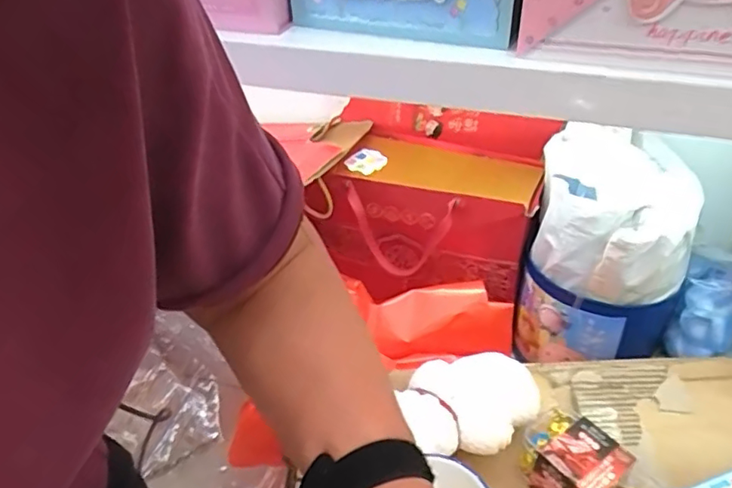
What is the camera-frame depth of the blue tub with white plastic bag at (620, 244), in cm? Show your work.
Opposite edges: (629, 130), (589, 360)
Real size across the view ≈ 28.0 cm
Size in pixels = √((629 - 589)² + (360 - 130)²) = 233 px
Focal length ≈ 570 px
Depth = focal length × real size / size in pixels = 570 × 28.0 / 233 = 68.5 cm
